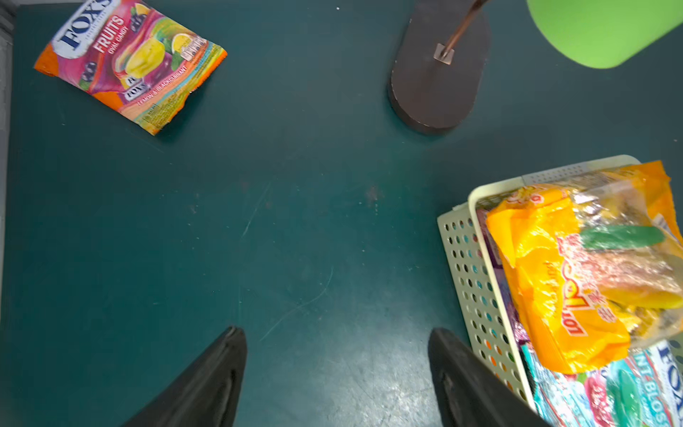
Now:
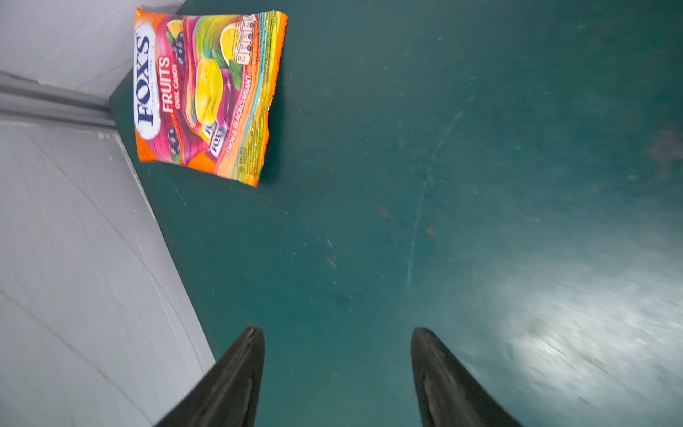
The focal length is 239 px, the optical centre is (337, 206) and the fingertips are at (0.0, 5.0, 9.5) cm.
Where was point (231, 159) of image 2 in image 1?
[142, 108]
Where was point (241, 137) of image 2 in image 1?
[158, 98]
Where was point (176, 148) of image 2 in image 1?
[89, 77]
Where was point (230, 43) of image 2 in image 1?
[181, 43]
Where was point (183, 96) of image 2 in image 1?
[121, 49]
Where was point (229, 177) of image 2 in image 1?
[131, 119]
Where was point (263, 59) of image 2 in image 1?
[200, 64]
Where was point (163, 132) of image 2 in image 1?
[83, 60]
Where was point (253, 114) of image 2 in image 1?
[177, 89]
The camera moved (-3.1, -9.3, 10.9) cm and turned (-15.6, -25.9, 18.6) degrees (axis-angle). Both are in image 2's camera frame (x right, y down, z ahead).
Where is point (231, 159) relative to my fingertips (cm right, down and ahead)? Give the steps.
In image 1: (142, 108)
Lens distortion: small, but non-square pixels can throw off triangulation
Depth by eye ≈ 21.8 cm
Right of the camera ≈ -9.6 cm
Down from the camera ≈ -4.1 cm
Offset = (right, down, depth) − fingertips = (-9.6, -4.1, 21.8) − (0.0, 5.0, 9.5) = (-9.6, -9.1, 12.3) cm
Between the fingers? no
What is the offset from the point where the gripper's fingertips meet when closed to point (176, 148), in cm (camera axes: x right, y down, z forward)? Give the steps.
In image 1: (89, 77)
Lens distortion: small, but non-square pixels can throw off triangulation
Depth by eye ≈ 23.2 cm
Right of the camera ≈ -15.7 cm
Down from the camera ≈ -5.3 cm
Offset = (right, down, depth) − fingertips = (-15.7, -5.3, 23.2) − (0.0, 5.0, 9.5) = (-15.7, -10.3, 13.7) cm
Between the fingers? no
